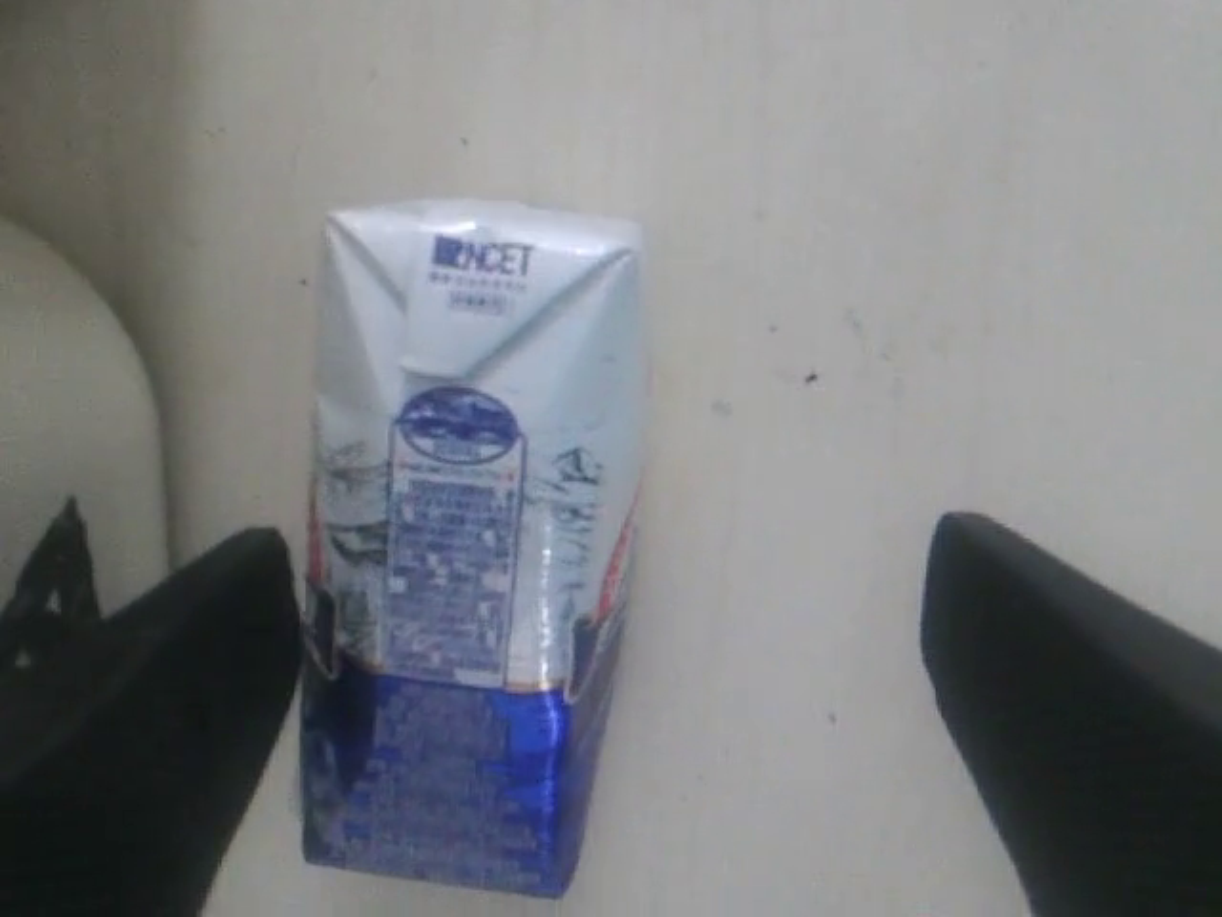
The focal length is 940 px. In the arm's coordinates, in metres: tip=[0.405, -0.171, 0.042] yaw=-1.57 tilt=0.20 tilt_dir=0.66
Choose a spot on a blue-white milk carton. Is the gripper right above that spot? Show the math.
Blue-white milk carton: pixel (474, 574)
Where the gripper would land: (656, 512)
Gap right in the image: about -0.021 m
Gap up in the image: about 0.008 m (measured in the arm's xy plane; from this camera angle, the point appears below the landing spot)
Image right, in the arm's axes = (cos(yaw), sin(yaw)) = (cos(-1.57), sin(-1.57)) = (0.001, -1.000)
Image up, in the arm's axes = (-sin(yaw), cos(yaw)) = (1.000, 0.001)
Move = gap right * image right + gap up * image up = -0.021 * (0.001, -1.000) + 0.008 * (1.000, 0.001) = (0.008, 0.021) m
Target = tip + move = (0.405, -0.171) + (0.008, 0.021) = (0.413, -0.150) m
Length of the move = sqrt(0.008^2 + 0.021^2) = 0.022 m
Lined up (within 0.02 m)? 0.022 >= 0.02, so no
